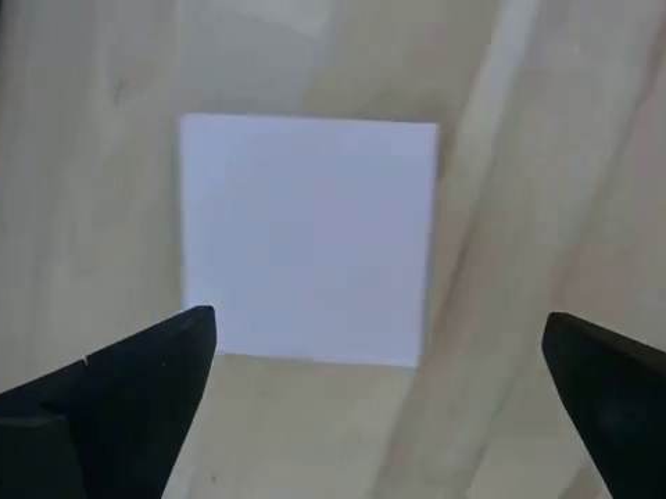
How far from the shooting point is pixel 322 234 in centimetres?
14.4

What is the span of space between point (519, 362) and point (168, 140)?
5.31 inches

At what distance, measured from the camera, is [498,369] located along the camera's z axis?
5.73 inches

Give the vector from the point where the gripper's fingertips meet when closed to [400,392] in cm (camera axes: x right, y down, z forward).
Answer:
(1.1, 2.8, 4.2)

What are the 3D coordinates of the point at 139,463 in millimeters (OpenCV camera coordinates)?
(-33, 36, 75)

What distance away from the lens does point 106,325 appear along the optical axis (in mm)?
159

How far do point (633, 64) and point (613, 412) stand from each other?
10.1cm

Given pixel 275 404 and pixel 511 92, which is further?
pixel 275 404

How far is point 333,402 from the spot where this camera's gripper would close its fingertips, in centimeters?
5.7

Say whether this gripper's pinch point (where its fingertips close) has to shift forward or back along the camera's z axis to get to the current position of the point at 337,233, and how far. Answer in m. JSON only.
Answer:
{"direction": "forward", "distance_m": 0.034}

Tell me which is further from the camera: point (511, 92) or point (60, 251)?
point (60, 251)

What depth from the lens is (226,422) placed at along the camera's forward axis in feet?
0.524

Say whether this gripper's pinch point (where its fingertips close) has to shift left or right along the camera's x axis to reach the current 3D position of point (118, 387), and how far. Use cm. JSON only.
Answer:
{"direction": "left", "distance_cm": 4.5}

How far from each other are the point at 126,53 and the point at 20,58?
3.7 cm

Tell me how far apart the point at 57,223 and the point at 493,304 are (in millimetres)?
149

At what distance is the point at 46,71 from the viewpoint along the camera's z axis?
0.482ft

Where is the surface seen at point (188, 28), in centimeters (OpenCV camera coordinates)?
(-4.5, -6.9, 14.0)

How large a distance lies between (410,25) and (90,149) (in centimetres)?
10.9

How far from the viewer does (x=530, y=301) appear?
0.463 ft

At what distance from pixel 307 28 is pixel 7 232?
4.89 inches

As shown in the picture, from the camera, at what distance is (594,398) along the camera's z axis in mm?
86

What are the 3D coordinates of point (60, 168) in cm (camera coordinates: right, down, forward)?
(-9.2, -2.7, 15.2)

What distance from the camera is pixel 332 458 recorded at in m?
0.157

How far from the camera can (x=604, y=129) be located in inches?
5.15

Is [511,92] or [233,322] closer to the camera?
[511,92]
